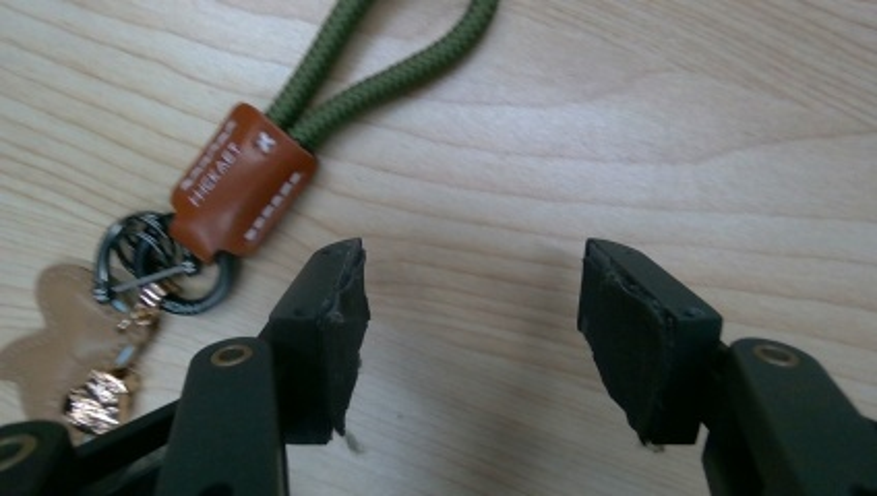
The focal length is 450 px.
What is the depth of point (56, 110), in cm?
12.2
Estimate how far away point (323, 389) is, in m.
0.070
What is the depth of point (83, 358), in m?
0.124
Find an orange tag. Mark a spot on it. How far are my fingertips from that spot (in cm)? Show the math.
Where the fingertips would meet: at (472, 273), depth ≈ 11.2 cm
Orange tag: at (245, 180), depth ≈ 10.9 cm
Ahead = object depth − fingertip depth = 10.9 − 11.2 = -0.3 cm
Right of the fingertips ≈ -5.6 cm
Down from the fingertips ≈ -2.3 cm
Distance = √(ahead² + right² + down²) = √((-0.3)² + (-5.6)² + (-2.3)²) = 6.1 cm
